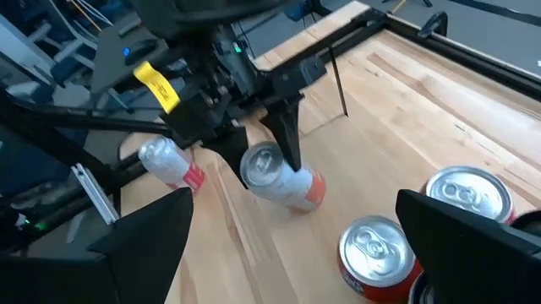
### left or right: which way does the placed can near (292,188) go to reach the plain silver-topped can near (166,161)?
Left

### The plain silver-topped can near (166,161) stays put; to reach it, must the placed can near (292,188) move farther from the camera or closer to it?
Farther

